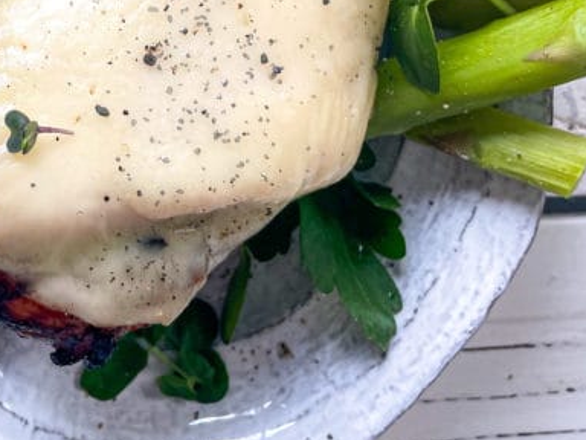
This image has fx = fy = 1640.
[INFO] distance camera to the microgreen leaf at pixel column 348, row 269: 425 millimetres
